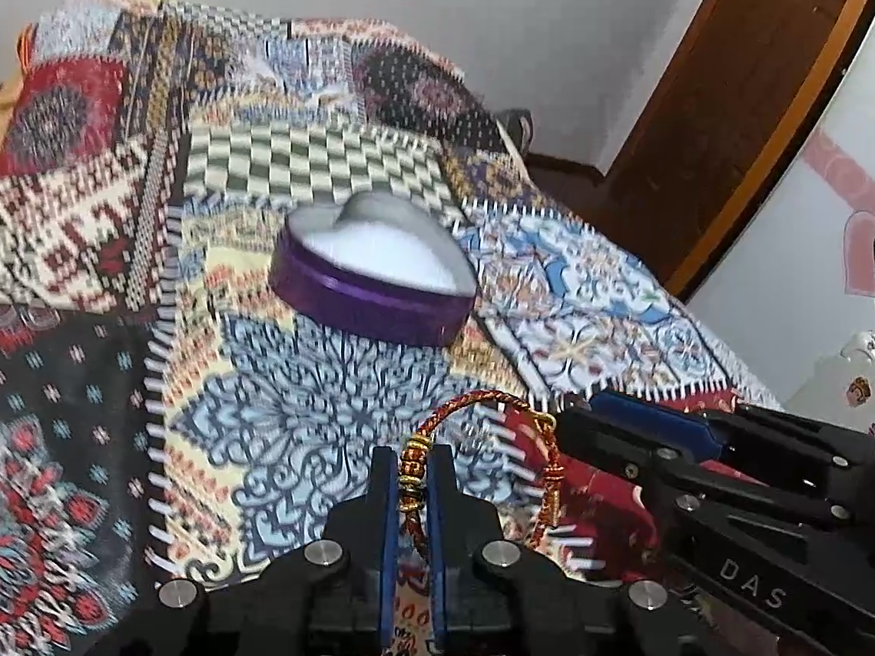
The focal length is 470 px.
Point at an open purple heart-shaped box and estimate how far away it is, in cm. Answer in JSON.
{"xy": [372, 301], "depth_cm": 20.8}
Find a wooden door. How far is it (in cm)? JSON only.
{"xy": [744, 71], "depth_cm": 131.9}
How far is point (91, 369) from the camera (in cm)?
16.3
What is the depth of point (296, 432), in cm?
16.3
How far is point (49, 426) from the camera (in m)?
0.138
